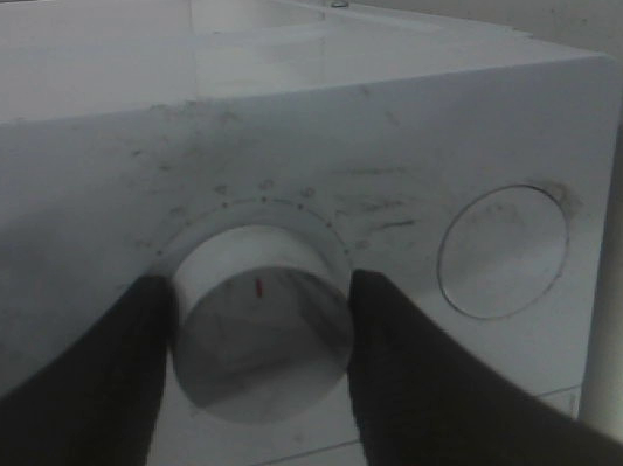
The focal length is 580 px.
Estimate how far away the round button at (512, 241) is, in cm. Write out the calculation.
Physical size ~ 3.5 cm
Opposite edges: (450, 304), (555, 200)
Size in pixels = sqrt((555 - 450)**2 + (304 - 200)**2) = 148 px
Depth = focal length * physical size / size in pixels = 580 * 3.5 / 148 = 13.7 cm
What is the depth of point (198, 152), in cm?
11.9
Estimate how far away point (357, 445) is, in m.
0.15
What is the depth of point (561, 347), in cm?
15.5
